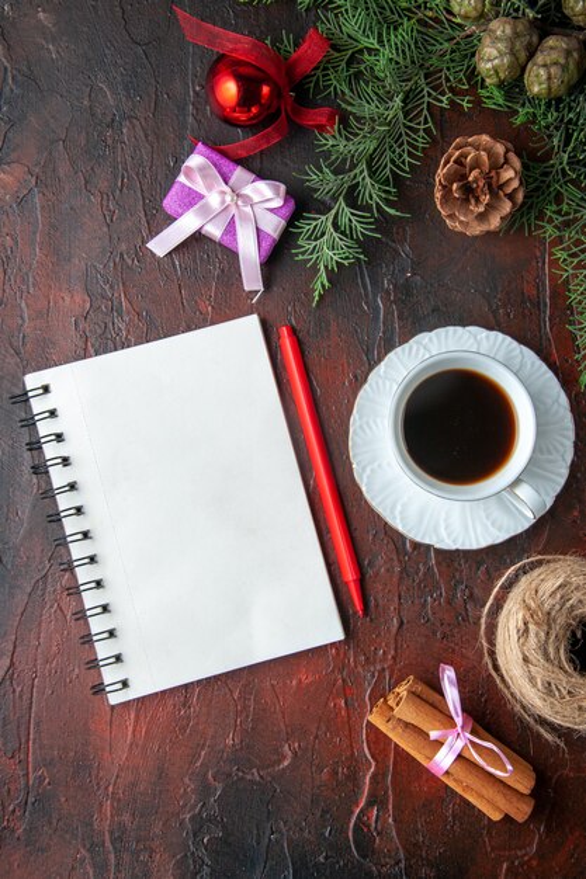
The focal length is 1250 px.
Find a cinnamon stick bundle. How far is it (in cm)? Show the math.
Location: (465, 770)
Edges: (385, 697), (530, 810)
Apparent size = √((530 − 385)² + (810 − 697)²) = 184 px
Physical size ≈ 8.5 cm
Distance = focal length × physical size / apparent size = 1250 × 8.5 / 184 = 57.7 cm
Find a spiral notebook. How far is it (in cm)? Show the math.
Location: (179, 510)
Edges: (139, 347), (218, 673)
Apparent size = √((218 − 139)² + (673 − 347)²) = 335 px
Physical size ≈ 16.0 cm
Distance = focal length × physical size / apparent size = 1250 × 16.0 / 335 = 59.7 cm
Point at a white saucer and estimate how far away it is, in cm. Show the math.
Location: (420, 501)
Edges: (367, 499), (558, 384)
Apparent size = √((558 − 367)² + (499 − 384)²) = 223 px
Physical size ≈ 10.3 cm
Distance = focal length × physical size / apparent size = 1250 × 10.3 / 223 = 57.7 cm
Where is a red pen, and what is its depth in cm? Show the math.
Location: (321, 464)
Edges: (284, 326), (363, 615)
Apparent size = √((363 − 284)² + (615 − 326)²) = 300 px
Physical size ≈ 14.2 cm
Distance = focal length × physical size / apparent size = 1250 × 14.2 / 300 = 59.2 cm
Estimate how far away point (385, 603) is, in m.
0.592
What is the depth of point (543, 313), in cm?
59.4
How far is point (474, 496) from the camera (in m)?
0.553
